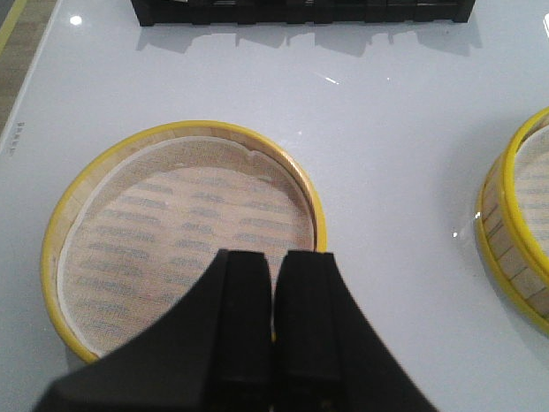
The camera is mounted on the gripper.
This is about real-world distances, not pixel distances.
Operator: Please determine how far apart the point at column 234, row 237 and the point at column 346, row 47 are. A rough figure will do. Don't use digits.
Robot: Twenty-eight centimetres.
Operator: Can you tell how far the point at column 110, row 57 is from the camera? A rough figure will do. Don't use digits.
Robot: Fifty-two centimetres.
Operator: How far is the point at column 257, row 163 from me, looking through this camera? A rough figure will do. Don't use digits.
Robot: Forty centimetres.
Operator: Find the real distance, not the image one, between the point at column 423, row 352 and the point at column 257, row 163. A rough figure will do. Don't use digits.
Robot: Twenty-one centimetres.
Operator: camera to the point at column 489, row 125 distance pls
A rough figure will do. Don't use digits.
Robot: Forty-four centimetres.
